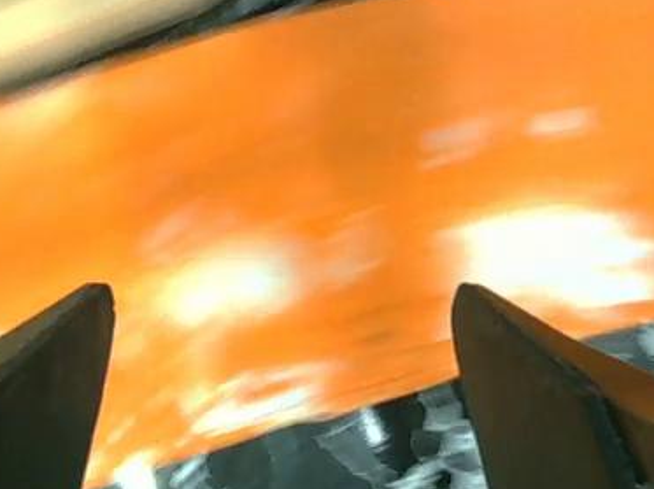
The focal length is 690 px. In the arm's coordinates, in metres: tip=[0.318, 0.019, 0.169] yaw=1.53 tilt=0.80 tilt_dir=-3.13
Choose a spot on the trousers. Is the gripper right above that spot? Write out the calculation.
Trousers: at (335, 183)
Where the gripper would land: (305, 229)
Error right in the picture ≈ 0.013 m
Error up in the picture ≈ 0.021 m
Picture right, in the arm's axes = (cos(yaw), sin(yaw)) = (cos(1.53), sin(1.53)) = (0.041, 0.999)
Picture up, in the arm's axes = (-sin(yaw), cos(yaw)) = (-0.999, 0.041)
Move = error right · picture right + error up · picture up = 0.013 · (0.041, 0.999) + 0.021 · (-0.999, 0.041) = (-0.020, 0.014) m
Goal = tip + move = (0.318, 0.019) + (-0.020, 0.014) = (0.298, 0.033) m
Length of the move = √((-0.020)² + 0.014²) = 0.024 m
Lined up (within 0.02 m)? 0.024 ≥ 0.02, so no
